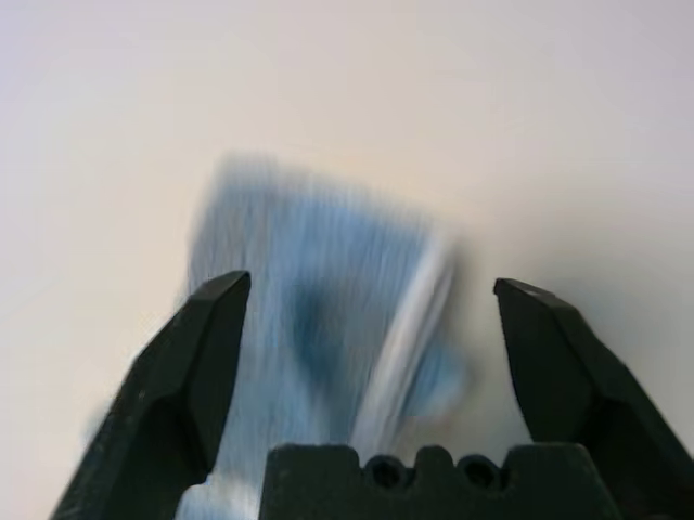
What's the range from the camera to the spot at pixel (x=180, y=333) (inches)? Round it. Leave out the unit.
3
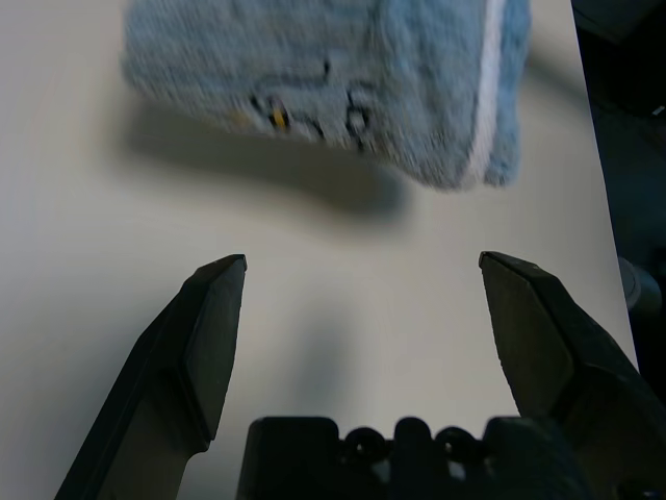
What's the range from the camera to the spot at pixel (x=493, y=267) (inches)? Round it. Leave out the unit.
4
